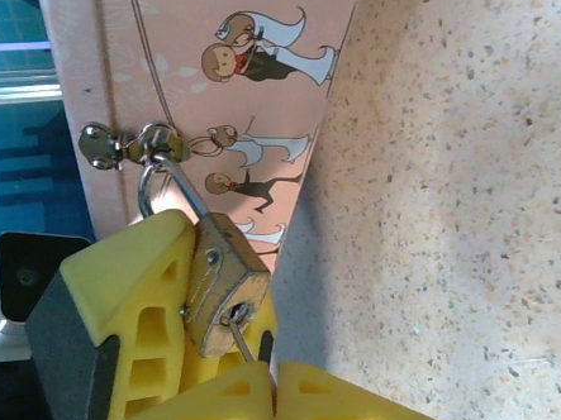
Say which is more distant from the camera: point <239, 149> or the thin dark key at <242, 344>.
Point <239, 149>.
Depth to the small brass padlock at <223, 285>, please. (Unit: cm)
~12.3 centimeters.
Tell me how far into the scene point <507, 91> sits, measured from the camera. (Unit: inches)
~5.5 inches.
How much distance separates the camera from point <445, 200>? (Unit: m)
~0.173 meters.
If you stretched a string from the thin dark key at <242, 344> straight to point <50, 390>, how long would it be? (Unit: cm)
~5.4 centimeters.
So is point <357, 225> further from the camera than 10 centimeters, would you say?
Yes.
